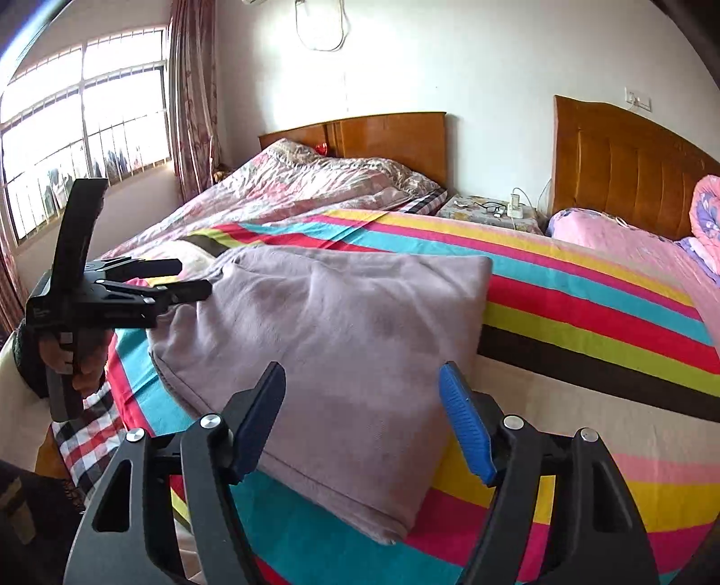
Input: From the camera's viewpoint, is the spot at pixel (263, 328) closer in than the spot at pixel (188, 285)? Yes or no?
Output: no
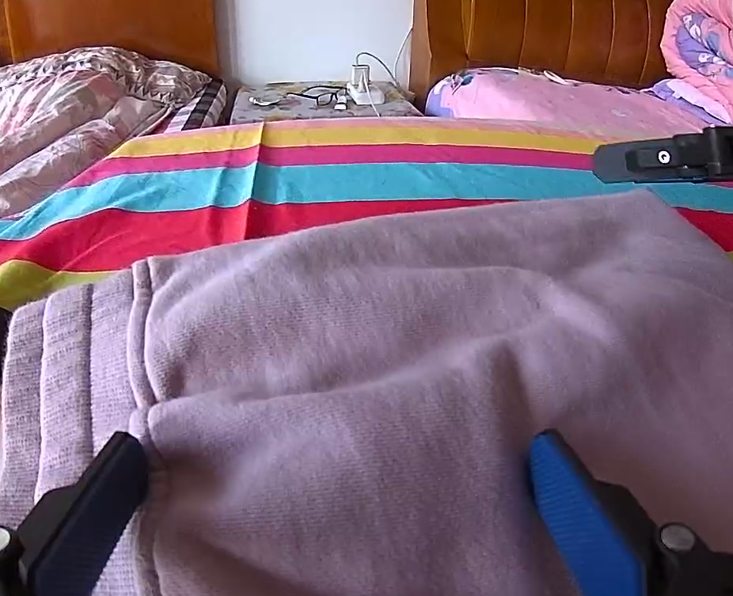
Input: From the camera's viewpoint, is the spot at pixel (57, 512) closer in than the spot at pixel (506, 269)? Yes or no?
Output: yes
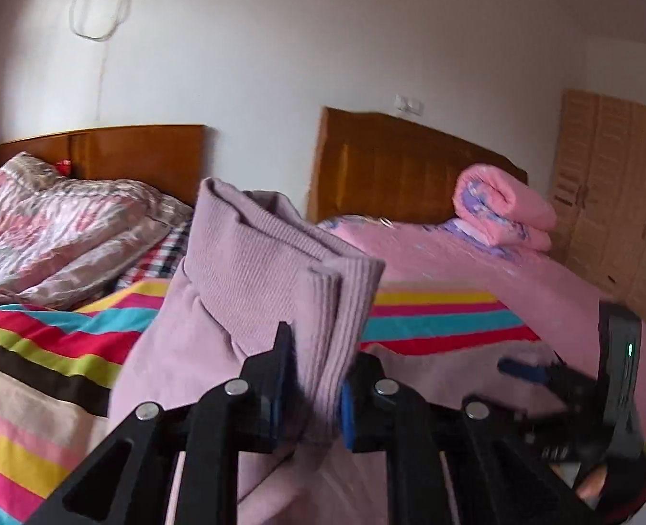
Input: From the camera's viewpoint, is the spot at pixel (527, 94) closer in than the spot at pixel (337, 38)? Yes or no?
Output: no
